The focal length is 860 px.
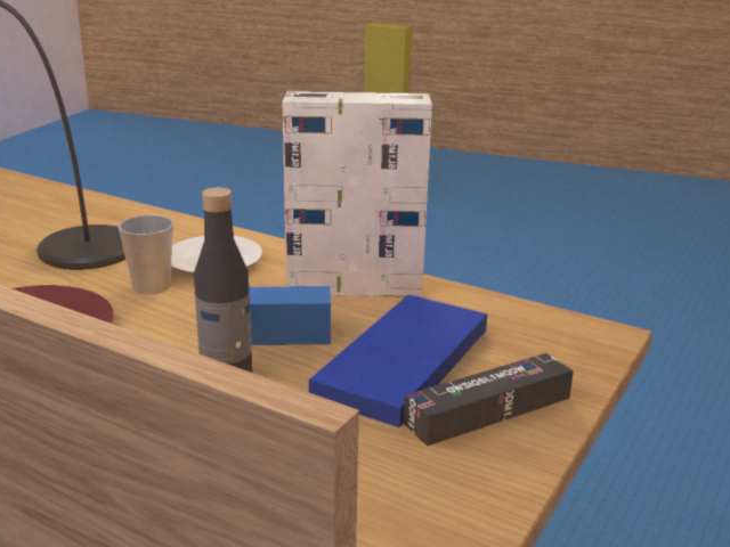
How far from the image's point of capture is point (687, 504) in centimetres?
183.7

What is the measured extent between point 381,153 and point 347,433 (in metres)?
0.780

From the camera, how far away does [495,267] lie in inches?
116.35

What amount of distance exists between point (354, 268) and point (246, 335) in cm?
27.1

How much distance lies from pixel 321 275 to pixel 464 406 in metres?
0.369

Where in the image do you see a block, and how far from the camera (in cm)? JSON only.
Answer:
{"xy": [290, 315], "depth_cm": 105.4}

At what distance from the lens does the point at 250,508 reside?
1.336 ft

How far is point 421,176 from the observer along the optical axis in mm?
1130

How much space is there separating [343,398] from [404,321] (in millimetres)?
178

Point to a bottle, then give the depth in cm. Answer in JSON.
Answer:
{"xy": [222, 287], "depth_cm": 91.1}

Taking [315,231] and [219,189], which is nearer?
[219,189]

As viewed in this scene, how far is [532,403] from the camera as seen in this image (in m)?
0.943

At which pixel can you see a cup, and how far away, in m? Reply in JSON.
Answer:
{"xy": [148, 252], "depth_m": 1.160}

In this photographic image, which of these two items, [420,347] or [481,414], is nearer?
[481,414]

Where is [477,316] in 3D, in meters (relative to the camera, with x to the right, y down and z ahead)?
(0.144, 0.055, 1.098)

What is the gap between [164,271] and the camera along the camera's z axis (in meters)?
1.189

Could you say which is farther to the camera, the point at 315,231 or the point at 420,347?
the point at 315,231

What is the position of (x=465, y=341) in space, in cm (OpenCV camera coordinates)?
(12.3, 8.3, 105.0)

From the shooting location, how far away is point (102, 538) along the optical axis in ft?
1.593

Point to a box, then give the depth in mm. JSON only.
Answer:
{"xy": [399, 357], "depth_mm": 998}

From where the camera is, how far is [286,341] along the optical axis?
106.9cm
